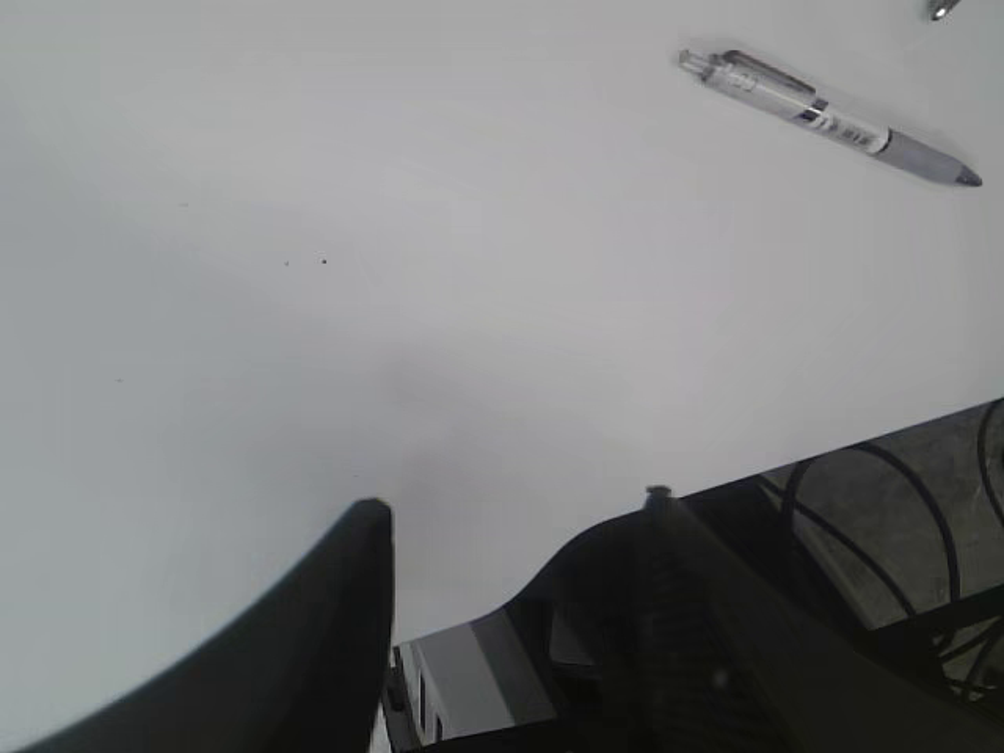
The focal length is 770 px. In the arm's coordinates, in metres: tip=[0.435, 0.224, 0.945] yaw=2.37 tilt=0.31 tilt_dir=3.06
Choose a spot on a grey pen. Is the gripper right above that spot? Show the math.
Grey pen: at (733, 74)
Going straight down, the gripper lands at: (398, 354)
Gap right in the image ≈ 0.128 m
Gap up in the image ≈ 0.105 m
Image right, in the arm's axes = (cos(yaw), sin(yaw)) = (cos(2.37), sin(2.37)) = (-0.717, 0.697)
Image up, in the arm's axes = (-sin(yaw), cos(yaw)) = (-0.697, -0.717)
Move = gap right × image right + gap up × image up = 0.128 × (-0.717, 0.697) + 0.105 × (-0.697, -0.717) = (-0.165, 0.014) m
Target = tip + move = (0.435, 0.224) + (-0.165, 0.014) = (0.270, 0.238) m
Distance to move = √((-0.165)² + 0.014²) = 0.166 m
Lined up (within 0.02 m)? 0.166 ≥ 0.02, so no
